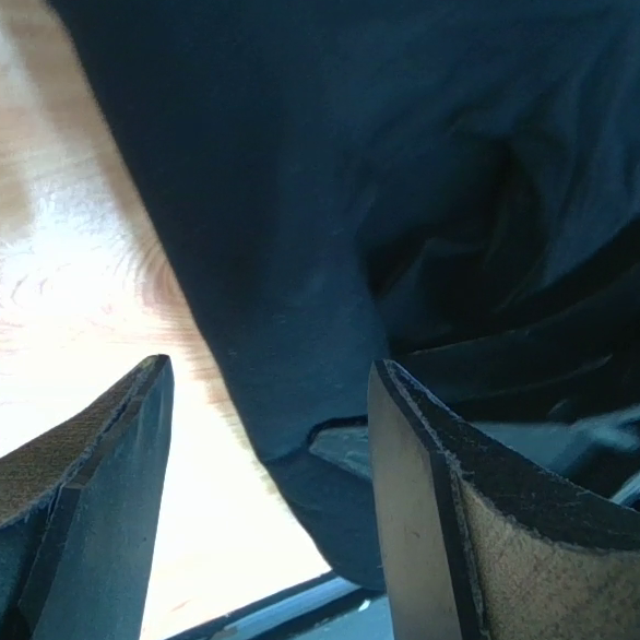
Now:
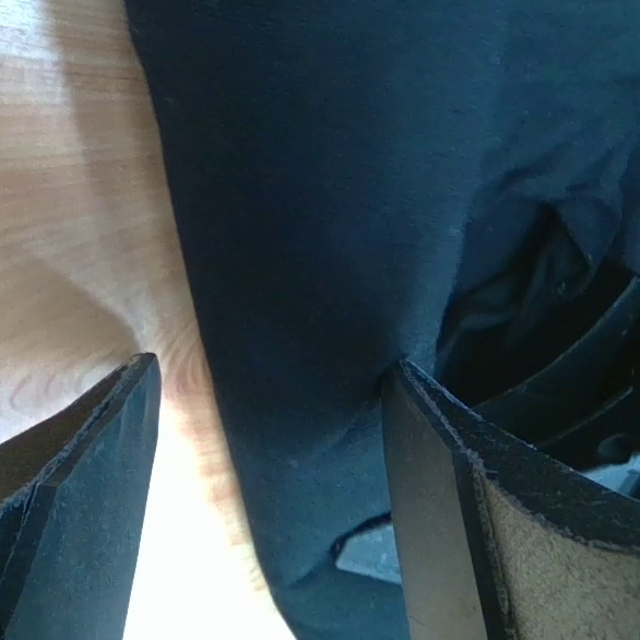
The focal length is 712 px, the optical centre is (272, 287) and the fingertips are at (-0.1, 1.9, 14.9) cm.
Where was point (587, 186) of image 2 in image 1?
[533, 120]
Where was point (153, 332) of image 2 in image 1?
[129, 245]
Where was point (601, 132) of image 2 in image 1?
[541, 69]
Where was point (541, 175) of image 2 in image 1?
[486, 110]
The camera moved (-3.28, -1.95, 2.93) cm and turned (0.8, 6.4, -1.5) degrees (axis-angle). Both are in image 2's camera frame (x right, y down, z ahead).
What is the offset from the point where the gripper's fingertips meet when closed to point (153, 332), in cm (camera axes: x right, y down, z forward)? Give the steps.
In image 1: (129, 245)
Lens distortion: small
With the camera's turn undone = (129, 245) rotated by (-0.8, -6.4, 1.5) degrees = (45, 249)
Disparity in x = 45 − 153 = -108 px
Pixels from centre = 45 − 272 = -227 px
Depth = (focal length × move right − pixels from centre × move ahead) ÷ disparity = (712 × (-3.28) − (-227) × 2.93) ÷ (-108) = (-2335.36 − (-665.11)) ÷ (-108) = -1670.25 ÷ (-108) = 15.5 cm
Right of the camera = (x − centre x) × depth ÷ focal length = (153 − 272) × 15.5 ÷ 712 = -2.6 cm
Down from the camera = (y − centre y) × depth ÷ focal length = (332 − 287) × 15.5 ÷ 712 = 1.0 cm
From the fingertips = (right, down, depth) − fingertips = (-2.6, 1.0, 15.5) − (-0.1, 1.9, 14.9) = (-2.5, -0.9, 0.6) cm
Would closing now pinch that exact spot? maybe
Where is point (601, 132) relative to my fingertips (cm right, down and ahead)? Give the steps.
In image 1: (541, 69)
Lens distortion: small
With the camera's turn undone = (541, 69) rotated by (-0.8, -6.4, 1.5) degrees = (458, 93)
Disparity in x = 458 − 601 = -143 px
Pixels from centre = 458 − 272 = 186 px
Depth = (focal length × move right − pixels from centre × move ahead) ÷ disparity = (712 × (-3.28) − 186 × 2.93) ÷ (-143) = (-2335.36 − 544.98) ÷ (-143) = -2880.34 ÷ (-143) = 20.1 cm
Right of the camera = (x − centre x) × depth ÷ focal length = (601 − 272) × 20.1 ÷ 712 = 9.3 cm
Down from the camera = (y − centre y) × depth ÷ focal length = (132 − 287) × 20.1 ÷ 712 = -4.4 cm
From the fingertips = (right, down, depth) − fingertips = (9.3, -4.4, 20.1) − (-0.1, 1.9, 14.9) = (9.4, -6.3, 5.2) cm
Would closing now pinch that exact spot? no
